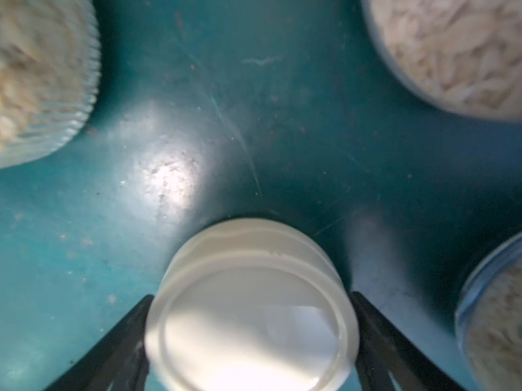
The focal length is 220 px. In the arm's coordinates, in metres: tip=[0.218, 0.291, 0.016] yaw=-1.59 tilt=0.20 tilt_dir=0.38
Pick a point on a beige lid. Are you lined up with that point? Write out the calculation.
Beige lid: pixel (251, 321)
Where the gripper would land: (247, 308)
Gap right in the picture ≈ 0.003 m
Gap up in the picture ≈ 0.011 m (measured in the arm's xy plane; from this camera angle, the point appears below the landing spot)
Picture right, in the arm's axes = (cos(yaw), sin(yaw)) = (cos(-1.59), sin(-1.59)) = (-0.019, -1.000)
Picture up, in the arm's axes = (-sin(yaw), cos(yaw)) = (1.000, -0.019)
Move = gap right × picture right + gap up × picture up = 0.003 × (-0.019, -1.000) + 0.011 × (1.000, -0.019) = (0.011, -0.003) m
Target = tip + move = (0.218, 0.291) + (0.011, -0.003) = (0.229, 0.288) m
Distance to move = √(0.011² + (-0.003)²) = 0.011 m
Lined up (within 0.02 m)? 0.011 < 0.02, so yes
